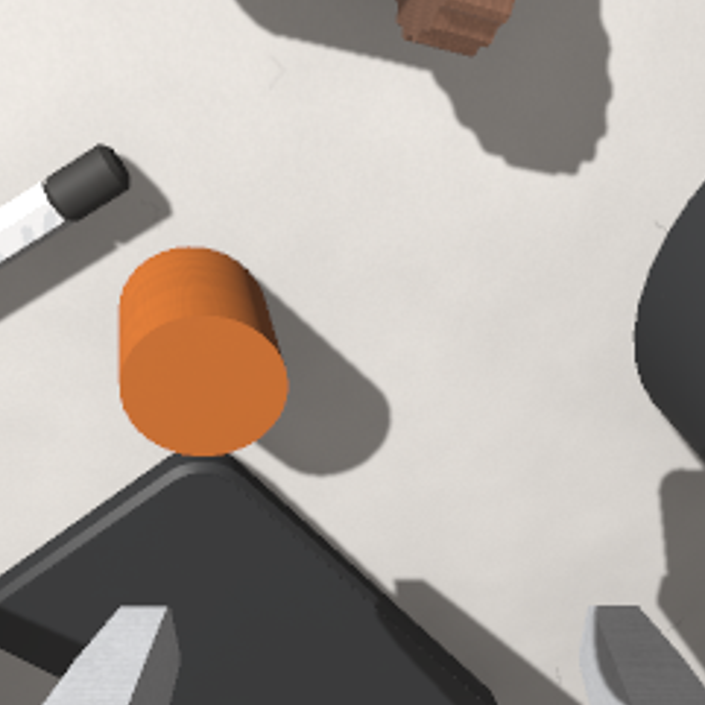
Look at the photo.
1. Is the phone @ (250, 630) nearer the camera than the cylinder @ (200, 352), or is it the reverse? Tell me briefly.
The closer one is the cylinder.
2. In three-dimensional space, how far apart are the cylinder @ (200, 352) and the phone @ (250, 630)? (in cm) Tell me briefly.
Around 9.2 centimeters, point to point.
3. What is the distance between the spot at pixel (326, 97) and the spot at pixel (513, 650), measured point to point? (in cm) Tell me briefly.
They're about 17.2 centimeters apart.
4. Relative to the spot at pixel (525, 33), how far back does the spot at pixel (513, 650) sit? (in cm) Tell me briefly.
Around 9.1 centimeters deeper.
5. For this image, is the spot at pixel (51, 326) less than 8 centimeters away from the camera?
Nope
